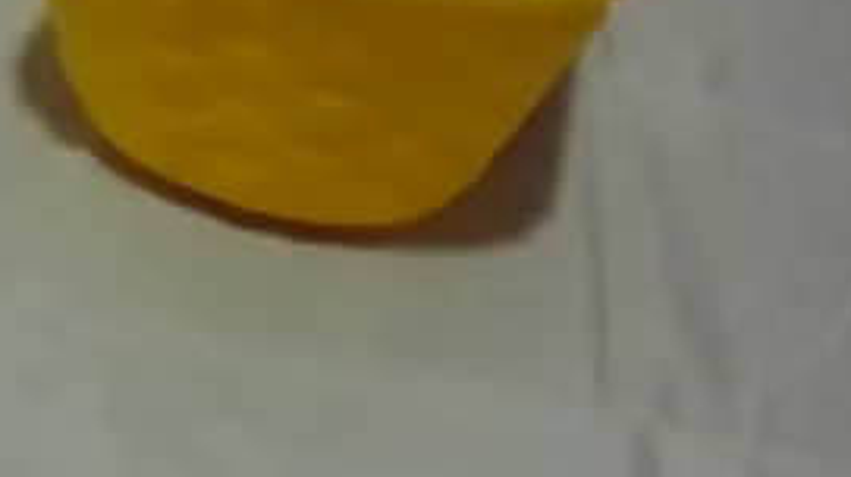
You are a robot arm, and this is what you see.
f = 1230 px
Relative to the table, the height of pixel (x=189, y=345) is 0 millimetres.
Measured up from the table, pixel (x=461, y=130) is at 49 millimetres.
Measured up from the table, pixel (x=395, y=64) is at 73 millimetres.
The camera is 258 millimetres above the table.
